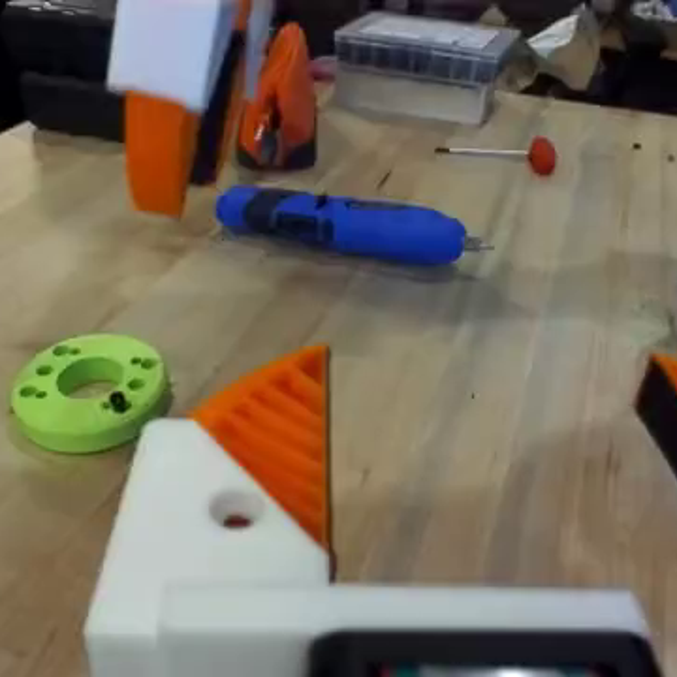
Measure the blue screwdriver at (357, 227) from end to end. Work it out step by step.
True size ≈ 22.7 cm
Endpoints: (216, 210), (485, 243)
Size in pixels = √((485 − 216)² + (243 − 210)²) = 271 px
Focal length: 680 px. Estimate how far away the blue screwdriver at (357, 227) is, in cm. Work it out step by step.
Depth = focal length × true size ÷ size in pixels = 680 × 22.7 ÷ 271 = 57.0 cm
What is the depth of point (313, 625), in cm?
9.9
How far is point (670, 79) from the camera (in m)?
1.590
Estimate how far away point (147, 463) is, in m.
0.141
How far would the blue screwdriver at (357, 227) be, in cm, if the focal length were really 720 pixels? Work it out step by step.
Depth = focal length × true size ÷ size in pixels = 720 × 22.7 ÷ 271 = 60.3 cm
